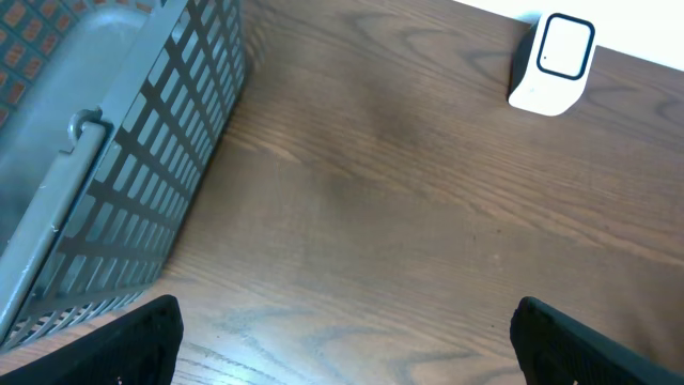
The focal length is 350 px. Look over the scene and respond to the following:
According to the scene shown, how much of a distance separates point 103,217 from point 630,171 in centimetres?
67.5

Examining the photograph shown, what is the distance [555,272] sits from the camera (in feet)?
1.562

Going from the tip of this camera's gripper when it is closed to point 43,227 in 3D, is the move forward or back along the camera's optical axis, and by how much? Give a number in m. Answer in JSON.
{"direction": "forward", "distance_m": 0.064}

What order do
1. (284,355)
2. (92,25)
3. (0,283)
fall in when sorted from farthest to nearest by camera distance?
(92,25) → (284,355) → (0,283)

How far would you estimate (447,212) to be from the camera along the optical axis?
0.482 metres

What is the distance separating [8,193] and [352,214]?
0.422 metres

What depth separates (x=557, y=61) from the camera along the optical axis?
0.480 metres

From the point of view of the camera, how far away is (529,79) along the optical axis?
48.4 centimetres

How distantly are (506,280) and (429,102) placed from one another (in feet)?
0.909

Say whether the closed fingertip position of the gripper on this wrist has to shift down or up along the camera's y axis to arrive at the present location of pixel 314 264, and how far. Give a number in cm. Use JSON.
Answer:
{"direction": "down", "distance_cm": 5.9}

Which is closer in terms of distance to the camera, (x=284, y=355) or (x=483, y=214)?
(x=284, y=355)

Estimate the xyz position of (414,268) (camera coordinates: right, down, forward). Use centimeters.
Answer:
(9.2, 10.0, 45.8)

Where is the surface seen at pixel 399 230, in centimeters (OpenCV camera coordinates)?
(7.4, 5.1, 46.9)

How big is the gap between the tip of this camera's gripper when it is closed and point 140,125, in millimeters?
214

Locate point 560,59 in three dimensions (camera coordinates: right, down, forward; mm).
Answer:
(302, -186, 480)

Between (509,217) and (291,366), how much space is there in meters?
0.352

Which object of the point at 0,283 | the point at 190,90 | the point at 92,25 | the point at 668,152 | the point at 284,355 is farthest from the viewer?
the point at 668,152

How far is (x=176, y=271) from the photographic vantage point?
1.401 ft

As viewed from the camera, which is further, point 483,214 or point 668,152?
point 668,152

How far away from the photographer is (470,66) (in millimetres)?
548

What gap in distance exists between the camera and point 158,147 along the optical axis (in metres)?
0.274

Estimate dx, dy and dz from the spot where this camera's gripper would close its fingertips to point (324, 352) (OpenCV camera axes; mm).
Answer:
(-23, 160, 326)

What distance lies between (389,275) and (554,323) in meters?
0.383

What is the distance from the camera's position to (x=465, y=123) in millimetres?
521

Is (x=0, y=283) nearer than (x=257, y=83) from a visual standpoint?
Yes

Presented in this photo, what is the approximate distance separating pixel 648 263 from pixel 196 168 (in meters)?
0.627

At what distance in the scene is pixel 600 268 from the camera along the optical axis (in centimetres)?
48.4
